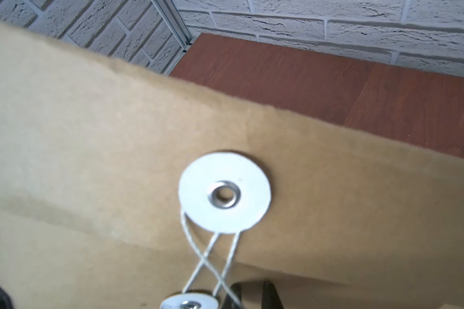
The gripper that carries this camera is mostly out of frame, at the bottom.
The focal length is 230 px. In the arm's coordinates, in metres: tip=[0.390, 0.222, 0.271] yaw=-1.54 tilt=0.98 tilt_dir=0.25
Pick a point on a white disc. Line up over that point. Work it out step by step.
White disc: pixel (215, 168)
Where the gripper would land: (255, 298)
Offset right in the picture ≈ 0.008 m (measured parallel to the ground, though from here the point appears left of the landing spot)
Offset up in the picture ≈ 0.028 m
Picture right, in the arm's axes = (cos(yaw), sin(yaw)) = (cos(-1.54), sin(-1.54)) = (0.031, -1.000)
Picture up, in the arm's axes = (-sin(yaw), cos(yaw)) = (1.000, 0.031)
Move = offset right * picture right + offset up * picture up = 0.008 * (0.031, -1.000) + 0.028 * (1.000, 0.031) = (0.028, -0.007) m
New position = tip + move = (0.390, 0.222) + (0.028, -0.007) = (0.418, 0.215) m
Distance to move = sqrt(0.028^2 + (-0.007)^2) = 0.029 m
Lined up before moving (within 0.02 m)? 0.029 >= 0.02, so no
